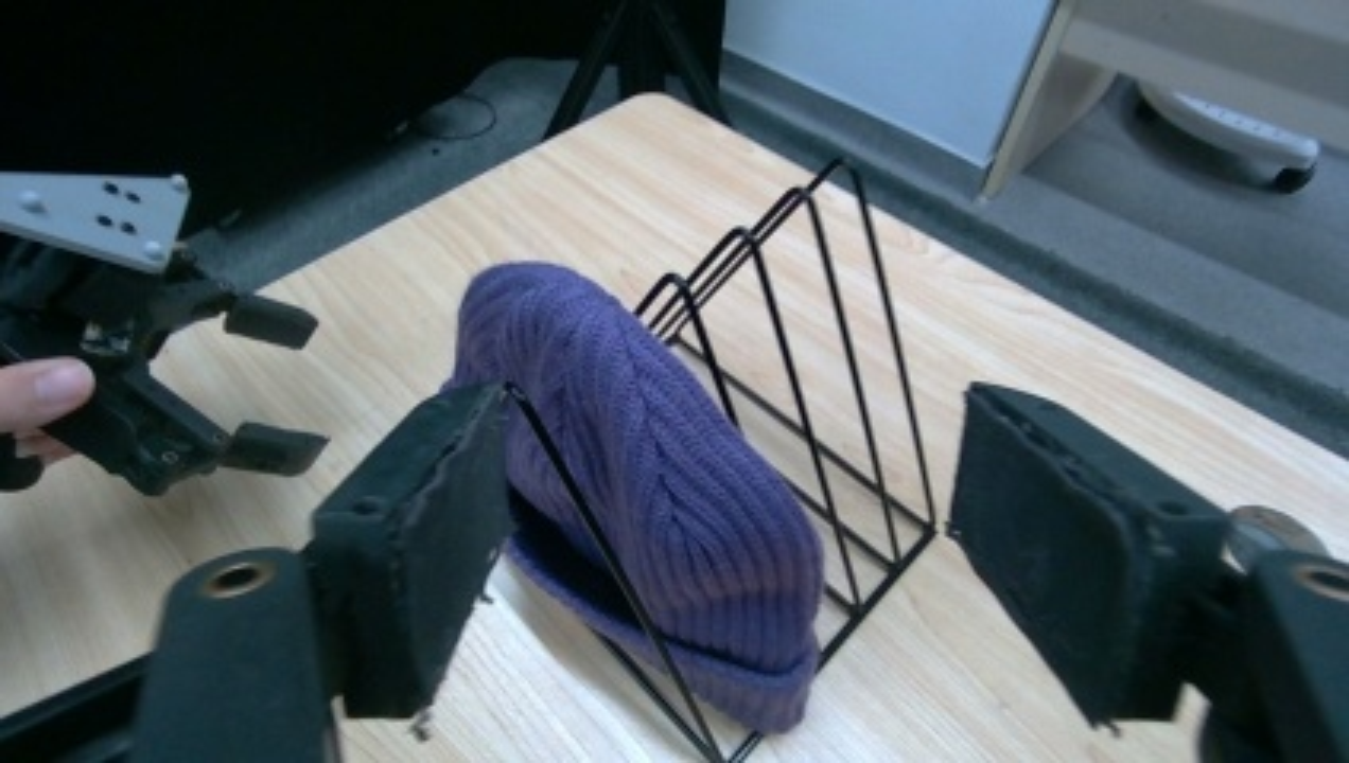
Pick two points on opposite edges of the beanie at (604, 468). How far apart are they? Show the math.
True size ≈ 18.9 cm
Edges: (460, 324), (813, 677)
Size in the image = sqrt((813 - 460)^2 + (677 - 324)^2) = 499 px
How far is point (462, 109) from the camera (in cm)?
169.7
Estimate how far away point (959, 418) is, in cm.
39.9
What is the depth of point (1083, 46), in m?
1.188
